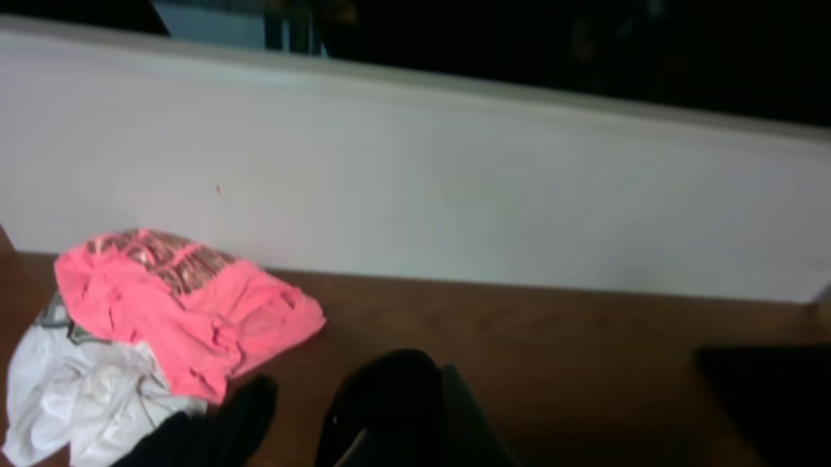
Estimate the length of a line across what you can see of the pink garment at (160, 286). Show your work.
True size ~ 32.8 cm
Edges: (95, 239), (264, 361)
Size in the image = sqrt((264 - 95)**2 + (361 - 239)**2) = 208 px
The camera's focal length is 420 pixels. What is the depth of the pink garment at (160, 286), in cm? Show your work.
Distance from the camera = focal length * true size / size in the image = 420 * 32.8 / 208 = 66.2 cm
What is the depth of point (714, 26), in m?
0.604
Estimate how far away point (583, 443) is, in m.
0.614
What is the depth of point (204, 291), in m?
0.677
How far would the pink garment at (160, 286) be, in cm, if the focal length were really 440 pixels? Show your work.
Distance from the camera = focal length * true size / size in the image = 440 * 32.8 / 208 = 69.4 cm
